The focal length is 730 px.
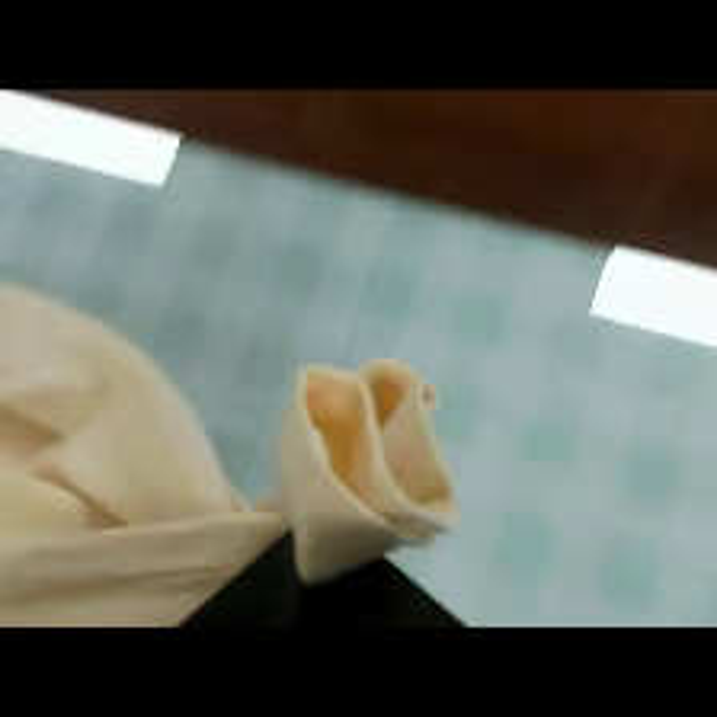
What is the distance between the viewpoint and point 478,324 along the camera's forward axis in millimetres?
569

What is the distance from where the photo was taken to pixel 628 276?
568mm

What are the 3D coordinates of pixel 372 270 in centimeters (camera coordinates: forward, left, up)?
(58.5, -4.9, 10.2)

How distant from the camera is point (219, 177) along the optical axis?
0.615 metres

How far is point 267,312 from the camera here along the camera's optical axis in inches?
23.11

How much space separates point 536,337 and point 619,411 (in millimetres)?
81

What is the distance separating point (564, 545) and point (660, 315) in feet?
0.625

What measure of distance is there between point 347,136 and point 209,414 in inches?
10.45

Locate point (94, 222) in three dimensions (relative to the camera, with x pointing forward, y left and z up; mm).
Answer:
(618, 183, 148)

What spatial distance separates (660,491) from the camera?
1.739 ft

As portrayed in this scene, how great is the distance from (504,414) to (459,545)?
104 millimetres

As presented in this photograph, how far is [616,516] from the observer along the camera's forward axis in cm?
52.9

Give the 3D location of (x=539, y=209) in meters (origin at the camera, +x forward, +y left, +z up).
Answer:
(0.591, -0.183, 0.152)

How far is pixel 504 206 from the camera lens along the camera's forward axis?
23.14 inches

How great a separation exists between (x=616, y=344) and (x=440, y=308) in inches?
5.27

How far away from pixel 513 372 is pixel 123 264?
1.073 ft

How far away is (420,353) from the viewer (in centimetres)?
56.8

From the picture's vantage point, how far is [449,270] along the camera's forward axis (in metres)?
0.579
